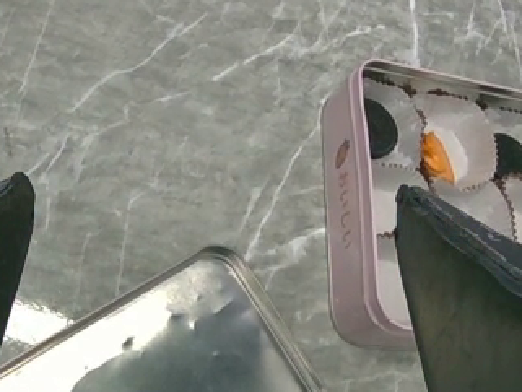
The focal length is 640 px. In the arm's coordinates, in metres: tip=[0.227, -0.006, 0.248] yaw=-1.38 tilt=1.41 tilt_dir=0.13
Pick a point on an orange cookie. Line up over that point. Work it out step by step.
Orange cookie: pixel (436, 158)
Where the gripper would land: (79, 357)
Error right in the image ≈ 0.225 m
Error up in the image ≈ 0.144 m
Image right, in the arm's axes = (cos(yaw), sin(yaw)) = (cos(-1.38), sin(-1.38)) = (0.190, -0.982)
Image up, in the arm's axes = (-sin(yaw), cos(yaw)) = (0.982, 0.190)
Move = error right × image right + error up × image up = 0.225 × (0.190, -0.982) + 0.144 × (0.982, 0.190) = (0.184, -0.194) m
New position = tip + move = (0.227, -0.006) + (0.184, -0.194) = (0.411, -0.200) m
Distance to move = √(0.184² + (-0.194)²) = 0.267 m
Already lined up (within 0.02 m)? 0.267 ≥ 0.02, so no
